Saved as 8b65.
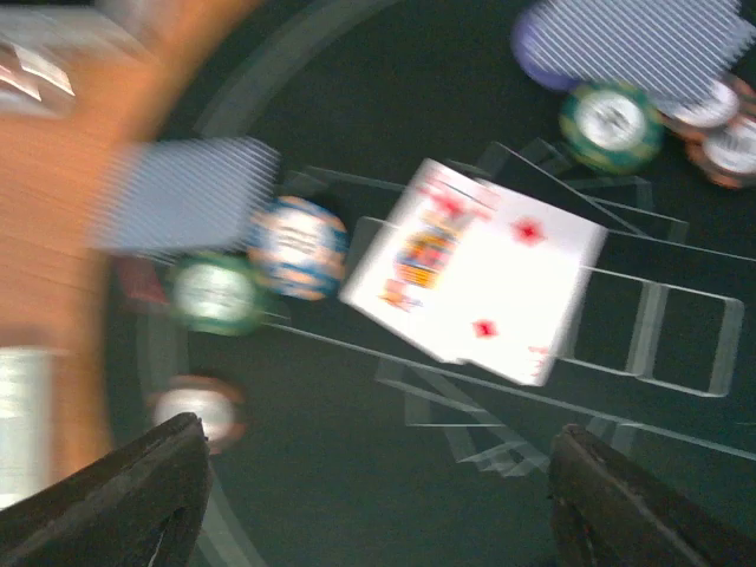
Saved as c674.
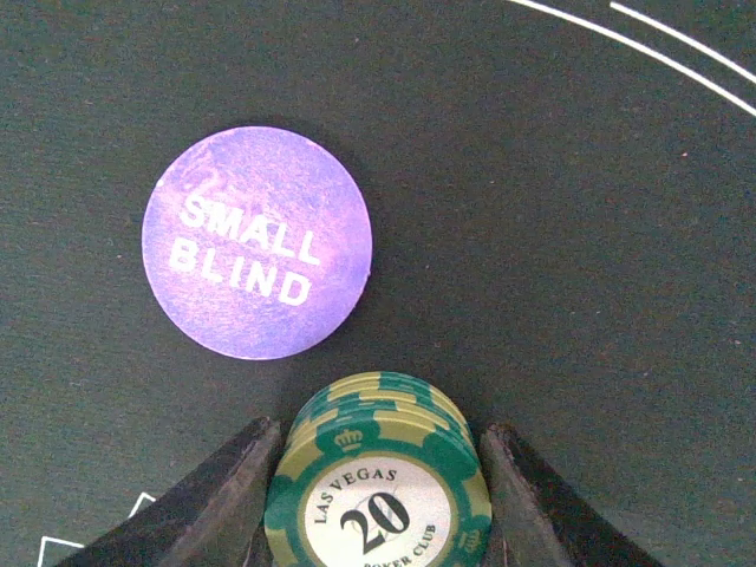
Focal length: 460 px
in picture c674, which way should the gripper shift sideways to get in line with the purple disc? left
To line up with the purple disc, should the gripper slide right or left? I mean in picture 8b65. right
